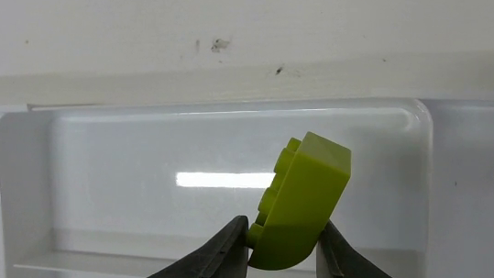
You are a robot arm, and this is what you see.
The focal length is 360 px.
camera to the lime curved brick located at (312, 166) distance pls
[centimeters] No need to be exact. Number only.
Answer:
12
Exceeds 1.4 cm in width: the lime curved brick located at (312, 166)? True or false?
Answer:
true
Give me the longest visible dimension of the lime curved brick located at (312, 166). [centimeters] No need to be exact. Number only.
Answer:
5
